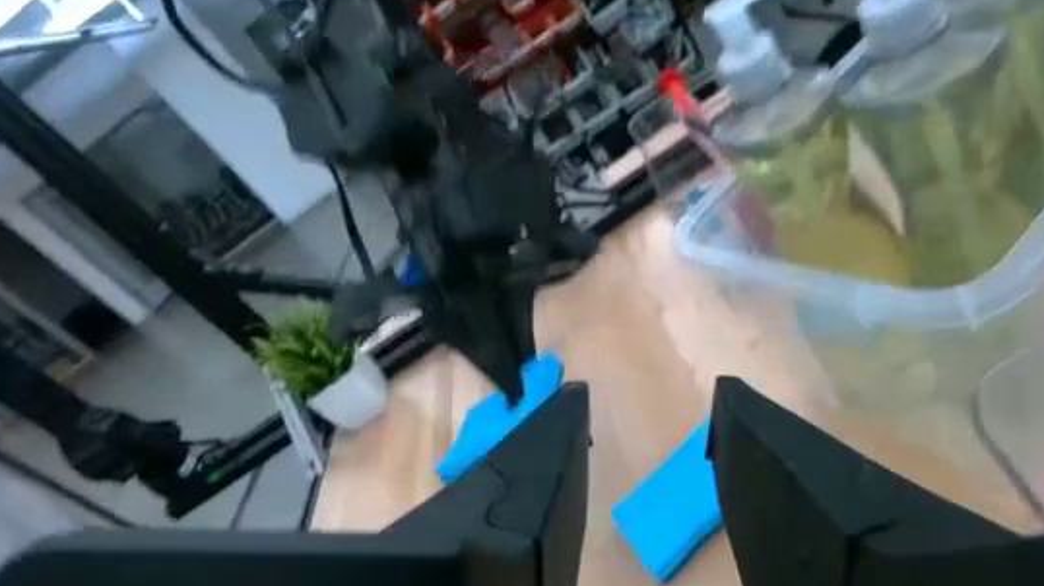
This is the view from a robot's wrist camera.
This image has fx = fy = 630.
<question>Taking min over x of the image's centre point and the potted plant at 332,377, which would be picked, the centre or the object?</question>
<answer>the object</answer>
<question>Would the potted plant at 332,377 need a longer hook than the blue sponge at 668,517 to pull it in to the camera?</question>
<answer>yes</answer>
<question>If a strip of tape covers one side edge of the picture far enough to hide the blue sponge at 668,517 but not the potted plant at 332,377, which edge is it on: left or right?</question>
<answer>right</answer>
